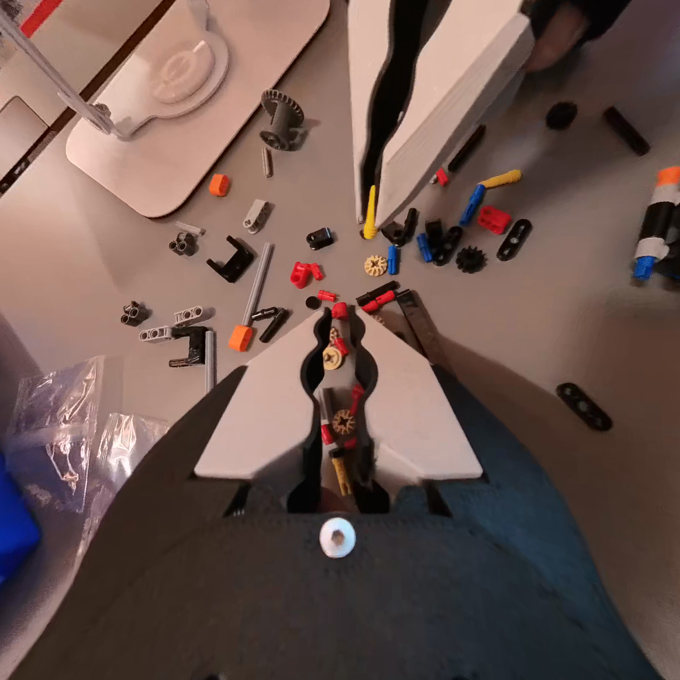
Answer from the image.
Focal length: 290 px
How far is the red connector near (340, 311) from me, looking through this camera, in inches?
about 6.2 inches

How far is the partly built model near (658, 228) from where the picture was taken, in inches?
about 4.5 inches

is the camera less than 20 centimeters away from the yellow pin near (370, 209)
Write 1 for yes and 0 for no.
1

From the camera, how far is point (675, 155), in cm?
about 14.0 centimeters

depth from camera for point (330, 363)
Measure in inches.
about 6.2 inches

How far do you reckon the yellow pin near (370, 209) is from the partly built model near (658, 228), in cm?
about 11.5 centimeters

